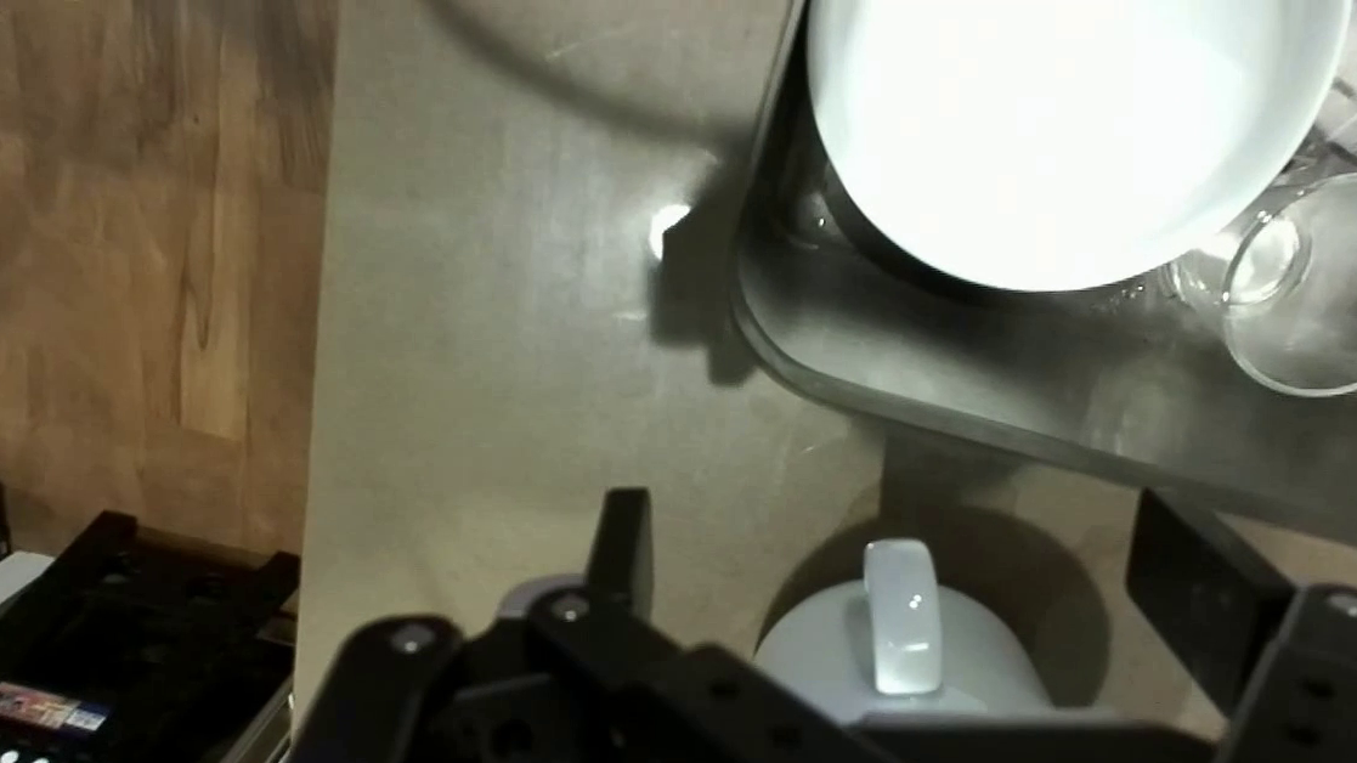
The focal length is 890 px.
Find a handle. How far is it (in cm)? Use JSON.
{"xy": [900, 572], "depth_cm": 17.9}
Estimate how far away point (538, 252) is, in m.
0.21
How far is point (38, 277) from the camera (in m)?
1.24
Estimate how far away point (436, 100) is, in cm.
19.7
